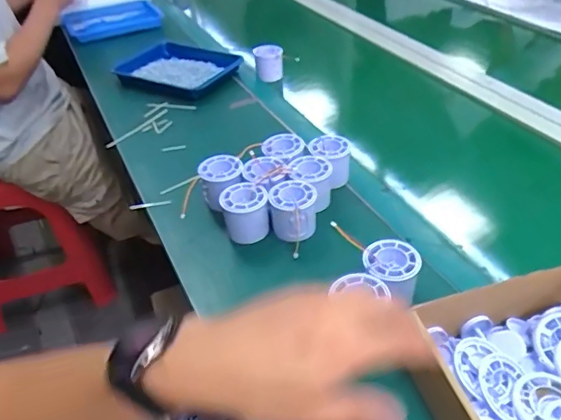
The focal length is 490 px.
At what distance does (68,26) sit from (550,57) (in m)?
1.143

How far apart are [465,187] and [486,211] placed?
168 mm

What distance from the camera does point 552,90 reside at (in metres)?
1.292

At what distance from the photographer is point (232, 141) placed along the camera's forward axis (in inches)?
31.06

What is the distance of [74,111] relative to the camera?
1.191 m

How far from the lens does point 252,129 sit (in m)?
0.813

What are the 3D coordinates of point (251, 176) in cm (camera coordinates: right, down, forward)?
(-3.5, -4.1, 59.8)

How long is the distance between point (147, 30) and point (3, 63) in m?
0.329

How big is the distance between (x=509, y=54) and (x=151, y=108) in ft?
2.878

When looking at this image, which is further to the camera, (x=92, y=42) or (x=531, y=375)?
(x=92, y=42)

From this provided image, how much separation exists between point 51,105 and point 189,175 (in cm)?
64.6

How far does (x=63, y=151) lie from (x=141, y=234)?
0.934 ft

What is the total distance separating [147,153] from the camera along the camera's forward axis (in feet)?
2.520

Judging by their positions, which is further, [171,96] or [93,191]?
[93,191]

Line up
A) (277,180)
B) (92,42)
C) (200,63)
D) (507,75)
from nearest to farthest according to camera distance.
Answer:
(277,180), (200,63), (92,42), (507,75)

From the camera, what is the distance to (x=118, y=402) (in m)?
0.308

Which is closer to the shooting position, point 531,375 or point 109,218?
point 531,375

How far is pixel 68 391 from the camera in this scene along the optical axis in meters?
0.320

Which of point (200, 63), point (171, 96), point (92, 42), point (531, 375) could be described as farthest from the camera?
point (92, 42)

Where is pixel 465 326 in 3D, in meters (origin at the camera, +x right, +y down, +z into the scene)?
(0.171, 0.108, 0.448)

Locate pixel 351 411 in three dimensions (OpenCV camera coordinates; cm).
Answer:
(4.0, 11.5, 28.0)

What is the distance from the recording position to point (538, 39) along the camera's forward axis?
1.126 meters

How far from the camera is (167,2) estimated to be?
132.4 cm
